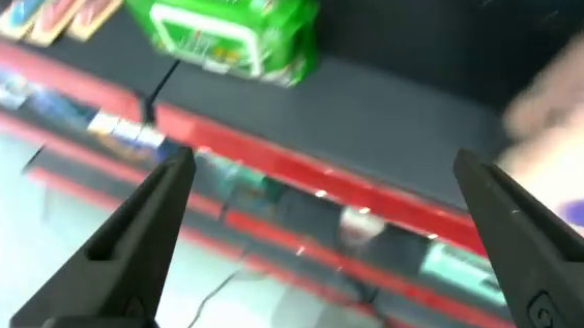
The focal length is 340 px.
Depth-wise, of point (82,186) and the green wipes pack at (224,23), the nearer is the green wipes pack at (224,23).
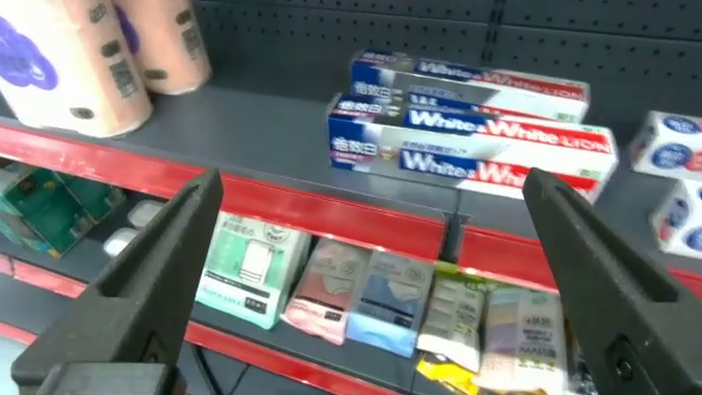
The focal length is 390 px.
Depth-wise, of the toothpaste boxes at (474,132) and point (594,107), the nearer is the toothpaste boxes at (474,132).
